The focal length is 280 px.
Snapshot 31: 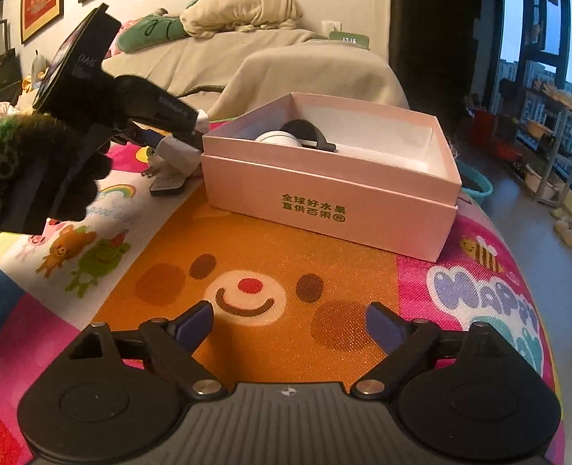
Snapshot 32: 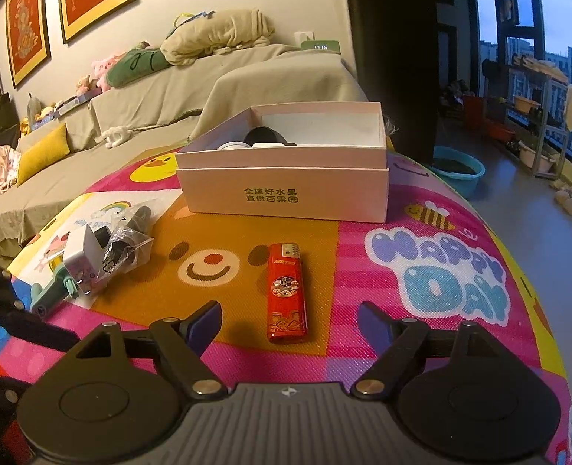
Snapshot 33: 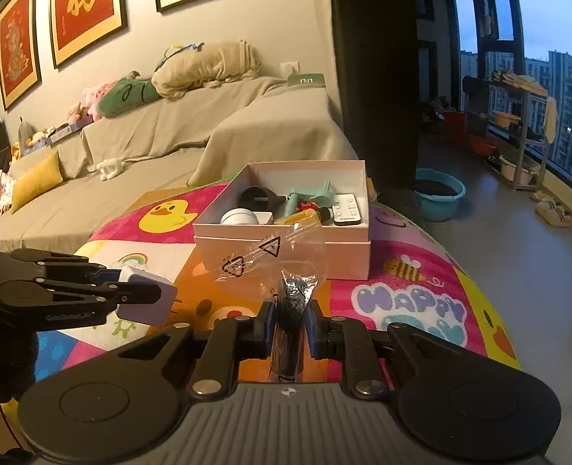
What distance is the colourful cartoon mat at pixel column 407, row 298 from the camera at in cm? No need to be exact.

Somewhere near 27 cm.

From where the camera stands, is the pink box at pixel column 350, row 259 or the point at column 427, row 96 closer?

Closer: the pink box at pixel column 350, row 259

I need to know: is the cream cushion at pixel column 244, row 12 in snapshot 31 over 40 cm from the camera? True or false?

True.

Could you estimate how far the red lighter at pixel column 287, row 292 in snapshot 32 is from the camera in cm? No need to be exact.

It's roughly 17 cm from the lens.

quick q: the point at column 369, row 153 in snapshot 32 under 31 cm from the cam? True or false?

True.

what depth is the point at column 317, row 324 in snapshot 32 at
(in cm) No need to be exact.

16 cm, roughly.

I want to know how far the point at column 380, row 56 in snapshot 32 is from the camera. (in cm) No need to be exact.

69 cm or so.

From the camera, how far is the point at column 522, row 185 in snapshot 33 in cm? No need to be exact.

I'd say 149 cm.

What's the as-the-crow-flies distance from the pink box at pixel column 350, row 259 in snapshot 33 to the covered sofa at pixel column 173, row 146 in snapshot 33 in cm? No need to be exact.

Roughly 114 cm.

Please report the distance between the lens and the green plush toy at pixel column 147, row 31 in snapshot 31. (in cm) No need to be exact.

About 86 cm from the camera.

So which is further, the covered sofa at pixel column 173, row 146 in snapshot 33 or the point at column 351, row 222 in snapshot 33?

I'd go with the covered sofa at pixel column 173, row 146 in snapshot 33.

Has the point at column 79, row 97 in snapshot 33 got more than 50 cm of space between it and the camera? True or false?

True.

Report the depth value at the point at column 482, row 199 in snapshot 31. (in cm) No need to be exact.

108 cm, roughly.

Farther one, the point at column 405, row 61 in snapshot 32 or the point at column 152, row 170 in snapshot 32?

It's the point at column 405, row 61 in snapshot 32.

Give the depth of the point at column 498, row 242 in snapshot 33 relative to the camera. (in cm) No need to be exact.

113 cm from the camera.

